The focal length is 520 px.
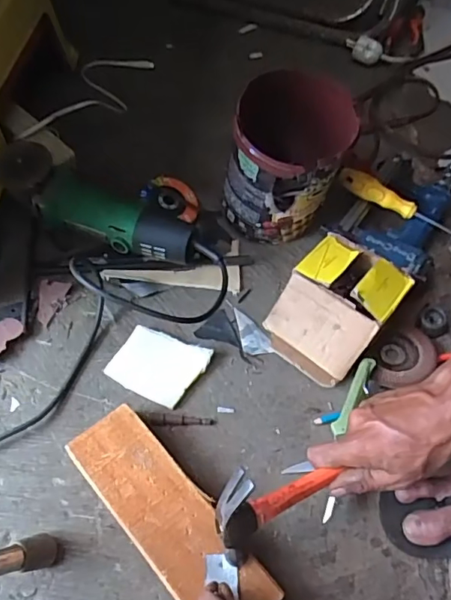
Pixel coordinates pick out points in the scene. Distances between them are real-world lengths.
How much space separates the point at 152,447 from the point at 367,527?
0.756 feet

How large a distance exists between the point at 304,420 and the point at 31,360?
316mm

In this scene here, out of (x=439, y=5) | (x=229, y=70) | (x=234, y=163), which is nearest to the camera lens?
(x=234, y=163)

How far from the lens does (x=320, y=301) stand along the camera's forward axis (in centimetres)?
60.0

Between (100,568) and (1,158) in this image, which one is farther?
(1,158)

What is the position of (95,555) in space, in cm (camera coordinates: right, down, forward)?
(-12.5, 24.7, 47.8)

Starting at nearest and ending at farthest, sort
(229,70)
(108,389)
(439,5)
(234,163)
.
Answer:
(108,389) → (234,163) → (229,70) → (439,5)

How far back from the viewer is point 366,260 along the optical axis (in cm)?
64.0

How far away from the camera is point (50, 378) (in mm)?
571

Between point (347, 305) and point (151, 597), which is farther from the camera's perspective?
point (347, 305)

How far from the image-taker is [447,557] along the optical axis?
496mm

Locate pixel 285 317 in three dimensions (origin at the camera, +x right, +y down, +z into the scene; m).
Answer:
(0.071, 0.022, 0.617)

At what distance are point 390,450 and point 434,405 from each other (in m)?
0.051

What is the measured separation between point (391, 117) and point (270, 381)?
0.487 meters

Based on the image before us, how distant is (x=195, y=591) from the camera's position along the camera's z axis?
44.1 cm

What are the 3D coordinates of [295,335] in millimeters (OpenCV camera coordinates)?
(82, 43, 611)

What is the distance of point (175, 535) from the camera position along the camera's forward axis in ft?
1.525

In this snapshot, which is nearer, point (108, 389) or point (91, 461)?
point (91, 461)

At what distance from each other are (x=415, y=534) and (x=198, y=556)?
0.683 ft

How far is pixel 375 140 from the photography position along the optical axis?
808mm

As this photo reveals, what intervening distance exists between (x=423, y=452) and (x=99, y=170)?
512 mm

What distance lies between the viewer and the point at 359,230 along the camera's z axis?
67.4 cm

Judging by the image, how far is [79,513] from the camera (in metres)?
0.498
